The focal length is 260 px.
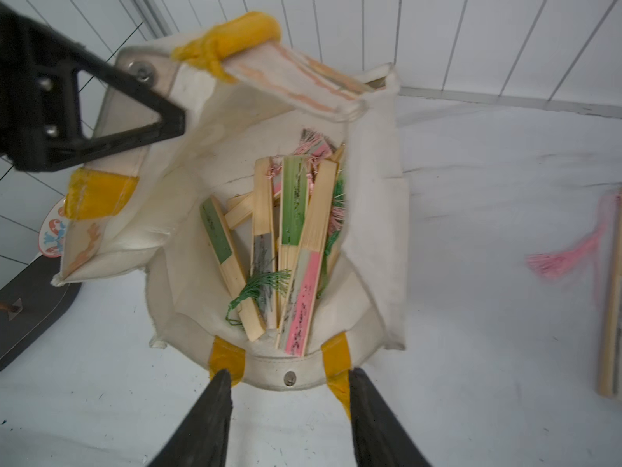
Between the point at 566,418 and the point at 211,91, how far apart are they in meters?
0.369

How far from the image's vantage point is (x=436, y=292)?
29.8cm

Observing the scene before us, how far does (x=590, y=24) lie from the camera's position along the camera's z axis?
30.8 centimetres

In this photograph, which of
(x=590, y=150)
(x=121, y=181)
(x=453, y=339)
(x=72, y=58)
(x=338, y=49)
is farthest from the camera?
(x=338, y=49)

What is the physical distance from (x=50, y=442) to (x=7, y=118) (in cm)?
39.3

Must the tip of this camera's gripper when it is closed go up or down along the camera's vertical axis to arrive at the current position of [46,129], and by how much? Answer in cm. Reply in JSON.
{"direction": "up", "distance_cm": 10.1}

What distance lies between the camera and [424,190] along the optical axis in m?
0.358

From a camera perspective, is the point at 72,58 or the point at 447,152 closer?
the point at 72,58

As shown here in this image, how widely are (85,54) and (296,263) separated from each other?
0.232 m

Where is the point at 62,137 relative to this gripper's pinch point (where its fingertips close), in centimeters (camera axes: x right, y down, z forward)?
(-12.6, -9.8, 3.5)

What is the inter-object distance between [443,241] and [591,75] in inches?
10.29

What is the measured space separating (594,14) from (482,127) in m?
0.131

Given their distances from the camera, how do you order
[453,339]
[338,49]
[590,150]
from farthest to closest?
[338,49], [590,150], [453,339]

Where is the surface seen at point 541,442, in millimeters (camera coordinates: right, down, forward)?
(190, 162, 232)

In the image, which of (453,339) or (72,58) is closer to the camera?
(72,58)

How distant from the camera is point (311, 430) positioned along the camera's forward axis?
262mm

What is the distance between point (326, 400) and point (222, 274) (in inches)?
7.05

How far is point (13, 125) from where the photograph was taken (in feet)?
0.386

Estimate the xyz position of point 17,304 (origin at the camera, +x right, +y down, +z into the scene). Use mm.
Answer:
(-478, 107, 389)

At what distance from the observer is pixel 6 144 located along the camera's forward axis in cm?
12.0

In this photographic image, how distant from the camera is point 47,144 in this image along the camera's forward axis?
0.408 feet

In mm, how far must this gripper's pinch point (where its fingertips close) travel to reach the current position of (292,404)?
216

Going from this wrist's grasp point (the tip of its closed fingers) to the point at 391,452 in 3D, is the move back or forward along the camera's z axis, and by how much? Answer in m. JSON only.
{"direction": "back", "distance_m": 0.033}

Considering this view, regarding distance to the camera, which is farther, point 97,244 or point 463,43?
point 463,43

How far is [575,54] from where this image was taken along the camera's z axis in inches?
13.10

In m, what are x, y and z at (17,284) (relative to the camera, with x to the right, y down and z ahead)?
(-0.503, 0.082, 0.409)

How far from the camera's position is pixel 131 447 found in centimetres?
28.4
